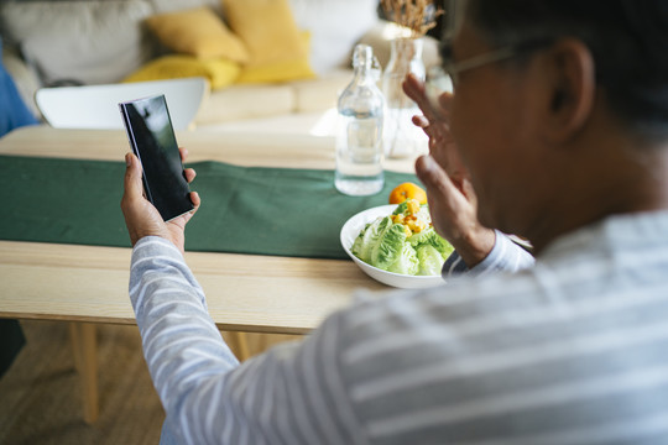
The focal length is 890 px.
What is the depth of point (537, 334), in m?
0.735
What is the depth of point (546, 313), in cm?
74.0
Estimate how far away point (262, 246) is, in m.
1.300
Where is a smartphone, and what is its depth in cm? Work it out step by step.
Position in the image: (157, 155)
Opposite edges: (140, 99), (176, 216)
Span in pixels = √((176 - 140)² + (216 - 99)²) = 122 px
Physical span ≈ 16.7 cm
Depth = focal length × physical span / span in pixels = 890 × 16.7 / 122 = 121.8 cm
